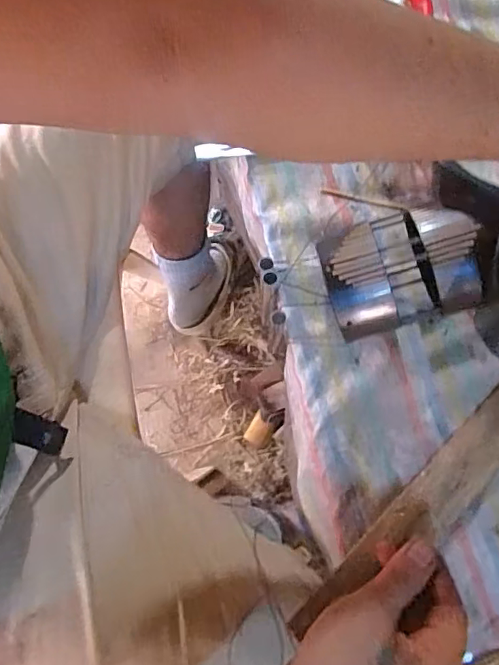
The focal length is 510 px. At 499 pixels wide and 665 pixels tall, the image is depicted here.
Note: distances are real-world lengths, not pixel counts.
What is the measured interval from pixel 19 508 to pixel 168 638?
0.488 ft

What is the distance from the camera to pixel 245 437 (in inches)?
36.69

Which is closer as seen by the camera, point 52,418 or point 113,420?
point 52,418

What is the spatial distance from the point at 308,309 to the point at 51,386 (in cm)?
23.3

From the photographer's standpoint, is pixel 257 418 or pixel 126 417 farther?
pixel 257 418

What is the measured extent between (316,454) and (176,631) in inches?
6.20

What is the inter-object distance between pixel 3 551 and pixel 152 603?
0.393ft

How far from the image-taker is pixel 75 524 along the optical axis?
45.1cm

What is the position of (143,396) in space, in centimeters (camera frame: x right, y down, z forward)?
(-18.7, 9.2, 95.6)

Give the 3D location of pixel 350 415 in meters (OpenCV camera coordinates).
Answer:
(0.077, 0.054, 0.409)

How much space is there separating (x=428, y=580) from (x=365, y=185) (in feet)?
0.95

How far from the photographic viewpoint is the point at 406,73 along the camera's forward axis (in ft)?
0.70

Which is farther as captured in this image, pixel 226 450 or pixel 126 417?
pixel 226 450

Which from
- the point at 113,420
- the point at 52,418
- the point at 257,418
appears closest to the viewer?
the point at 52,418

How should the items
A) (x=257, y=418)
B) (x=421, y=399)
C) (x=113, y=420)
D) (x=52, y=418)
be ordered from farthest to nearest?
(x=257, y=418) → (x=113, y=420) → (x=52, y=418) → (x=421, y=399)

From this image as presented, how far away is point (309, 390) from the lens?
0.41 metres

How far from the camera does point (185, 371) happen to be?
95.3cm

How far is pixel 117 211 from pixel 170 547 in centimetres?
32.2

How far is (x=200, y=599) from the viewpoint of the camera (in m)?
0.43

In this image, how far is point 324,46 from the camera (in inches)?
8.16

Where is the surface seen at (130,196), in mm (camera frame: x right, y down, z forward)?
(-131, -158, 546)

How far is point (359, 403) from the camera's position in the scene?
0.41m

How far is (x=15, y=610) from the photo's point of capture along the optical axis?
42.3cm
